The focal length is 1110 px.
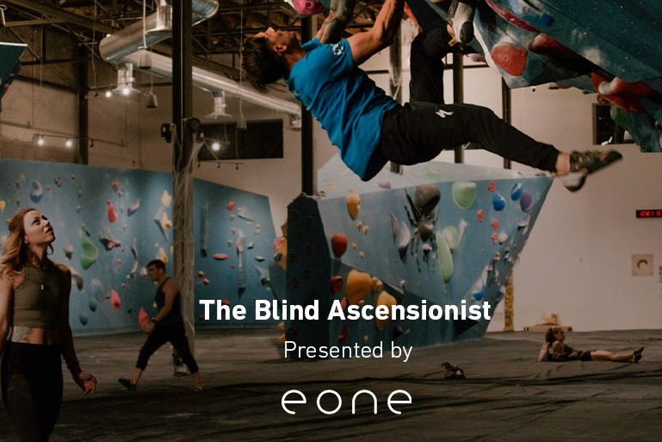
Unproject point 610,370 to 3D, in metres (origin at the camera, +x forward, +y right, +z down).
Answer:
(14.80, 3.74, 2.00)

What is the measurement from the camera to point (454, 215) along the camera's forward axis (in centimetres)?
2058

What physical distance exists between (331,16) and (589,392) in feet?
28.4

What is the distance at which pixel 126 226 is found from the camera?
2561 centimetres

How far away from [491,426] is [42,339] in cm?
548

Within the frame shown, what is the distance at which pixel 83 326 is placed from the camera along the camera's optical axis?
24175 millimetres

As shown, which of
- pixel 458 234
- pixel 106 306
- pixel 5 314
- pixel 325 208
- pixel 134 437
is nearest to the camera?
pixel 5 314

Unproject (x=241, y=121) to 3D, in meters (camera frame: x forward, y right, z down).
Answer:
(26.10, -2.11, -2.33)

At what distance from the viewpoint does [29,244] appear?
5359mm

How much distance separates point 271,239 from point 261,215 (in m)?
0.76

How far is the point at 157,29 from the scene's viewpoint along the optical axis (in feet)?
58.7

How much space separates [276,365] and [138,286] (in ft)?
34.2

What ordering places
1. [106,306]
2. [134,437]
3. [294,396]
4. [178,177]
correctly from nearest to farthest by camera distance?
[134,437]
[294,396]
[178,177]
[106,306]

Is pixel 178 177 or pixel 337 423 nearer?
pixel 337 423

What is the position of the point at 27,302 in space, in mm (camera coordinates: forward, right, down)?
(5286, -1439, 388)

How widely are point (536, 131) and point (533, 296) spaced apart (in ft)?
12.8

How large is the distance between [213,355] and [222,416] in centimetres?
832

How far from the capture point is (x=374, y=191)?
18600mm

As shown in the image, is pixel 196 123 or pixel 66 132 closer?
pixel 196 123

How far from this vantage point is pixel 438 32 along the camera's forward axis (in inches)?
202

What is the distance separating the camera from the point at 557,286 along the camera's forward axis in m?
26.0

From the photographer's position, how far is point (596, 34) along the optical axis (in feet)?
18.6

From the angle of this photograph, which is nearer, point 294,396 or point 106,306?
point 294,396
